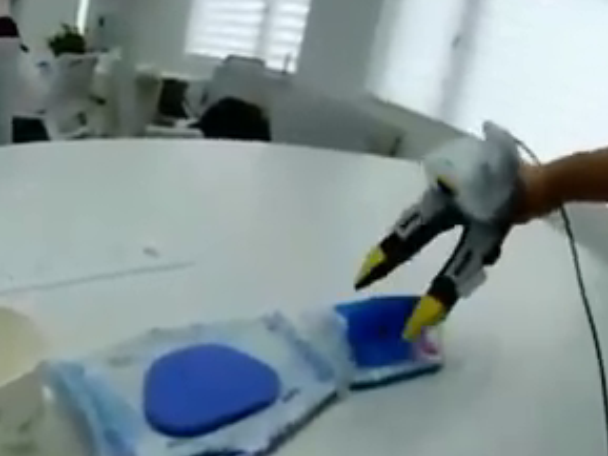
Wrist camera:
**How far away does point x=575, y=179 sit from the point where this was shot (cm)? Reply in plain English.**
The camera is separated from point x=575, y=179 by 36.4 cm.

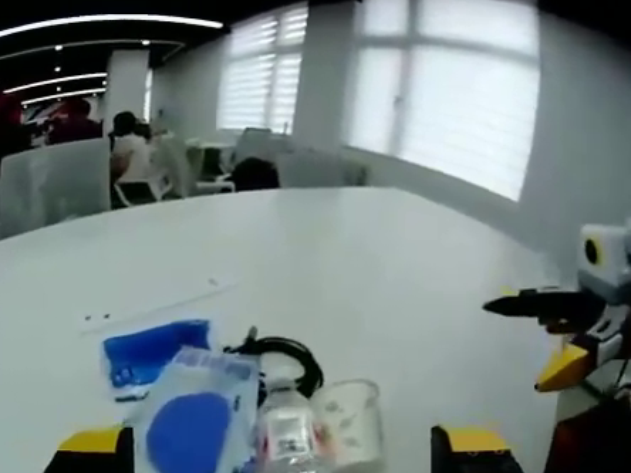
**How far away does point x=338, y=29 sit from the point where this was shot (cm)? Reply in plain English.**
The camera is separated from point x=338, y=29 by 266.3 cm.

